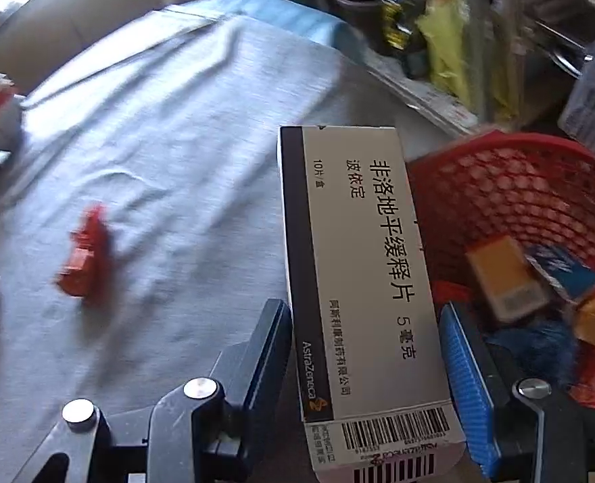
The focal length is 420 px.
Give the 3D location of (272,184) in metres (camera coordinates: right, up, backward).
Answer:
(-0.017, 0.039, -0.284)

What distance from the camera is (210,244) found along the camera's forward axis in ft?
0.921

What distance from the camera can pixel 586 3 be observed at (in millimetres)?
479

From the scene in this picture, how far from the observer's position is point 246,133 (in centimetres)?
33.5

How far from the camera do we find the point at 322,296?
12.0cm

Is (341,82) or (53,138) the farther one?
(53,138)

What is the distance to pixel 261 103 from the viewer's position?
0.349 m

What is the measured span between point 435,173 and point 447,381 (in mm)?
242

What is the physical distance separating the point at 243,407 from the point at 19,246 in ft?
1.457

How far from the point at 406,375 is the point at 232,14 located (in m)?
0.535

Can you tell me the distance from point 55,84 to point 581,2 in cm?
97.7

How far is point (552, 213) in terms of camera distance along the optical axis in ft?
1.054

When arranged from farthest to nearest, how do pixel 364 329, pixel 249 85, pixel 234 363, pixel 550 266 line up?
1. pixel 249 85
2. pixel 550 266
3. pixel 364 329
4. pixel 234 363

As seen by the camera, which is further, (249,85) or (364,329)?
(249,85)

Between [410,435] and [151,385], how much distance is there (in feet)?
0.616

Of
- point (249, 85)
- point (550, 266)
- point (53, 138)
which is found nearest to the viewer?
point (550, 266)

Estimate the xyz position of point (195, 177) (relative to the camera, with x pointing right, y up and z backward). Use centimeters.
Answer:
(-8.4, 5.1, -33.1)

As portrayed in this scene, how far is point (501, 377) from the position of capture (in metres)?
0.081

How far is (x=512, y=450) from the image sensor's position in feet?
0.212

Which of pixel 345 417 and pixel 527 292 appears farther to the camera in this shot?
pixel 527 292

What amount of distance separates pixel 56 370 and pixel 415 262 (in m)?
0.291

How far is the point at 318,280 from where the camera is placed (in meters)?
0.122

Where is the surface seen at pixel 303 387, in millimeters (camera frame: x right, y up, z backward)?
(1, -40, -109)
